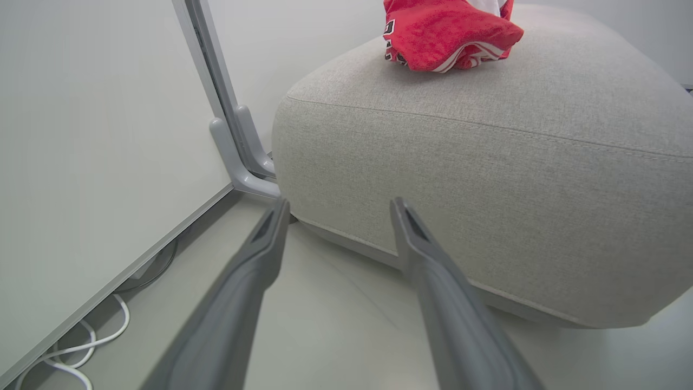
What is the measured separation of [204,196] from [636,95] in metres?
0.721

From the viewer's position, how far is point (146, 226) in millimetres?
497

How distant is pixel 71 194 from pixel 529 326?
2.442 ft

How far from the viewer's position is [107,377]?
0.404 meters

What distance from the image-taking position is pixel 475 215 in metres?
0.297

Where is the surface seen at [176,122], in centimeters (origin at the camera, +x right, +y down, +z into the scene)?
(-33.1, -12.7, 50.6)

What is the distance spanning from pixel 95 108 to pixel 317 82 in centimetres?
34.2

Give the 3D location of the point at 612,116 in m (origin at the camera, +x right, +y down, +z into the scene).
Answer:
(0.247, -0.066, 0.236)

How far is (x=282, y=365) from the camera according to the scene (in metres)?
0.410

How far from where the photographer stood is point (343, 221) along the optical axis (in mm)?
424

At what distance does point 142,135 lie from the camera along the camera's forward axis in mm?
456

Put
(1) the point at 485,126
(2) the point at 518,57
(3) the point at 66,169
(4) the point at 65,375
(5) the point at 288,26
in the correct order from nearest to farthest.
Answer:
(1) the point at 485,126 < (2) the point at 518,57 < (3) the point at 66,169 < (4) the point at 65,375 < (5) the point at 288,26

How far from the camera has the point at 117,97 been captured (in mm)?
410

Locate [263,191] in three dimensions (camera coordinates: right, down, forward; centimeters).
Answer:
(-20.3, 1.0, 64.4)

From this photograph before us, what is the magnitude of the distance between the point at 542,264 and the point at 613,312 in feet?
0.323

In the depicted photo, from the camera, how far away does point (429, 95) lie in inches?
12.03

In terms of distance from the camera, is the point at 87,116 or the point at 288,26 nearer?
the point at 87,116

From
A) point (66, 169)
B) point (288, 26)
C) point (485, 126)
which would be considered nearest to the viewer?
point (485, 126)

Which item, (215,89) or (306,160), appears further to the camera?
(215,89)

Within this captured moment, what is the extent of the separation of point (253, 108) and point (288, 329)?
521 millimetres

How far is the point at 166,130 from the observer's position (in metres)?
0.493

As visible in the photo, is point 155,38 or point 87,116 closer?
point 87,116

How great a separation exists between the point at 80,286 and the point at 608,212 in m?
0.717
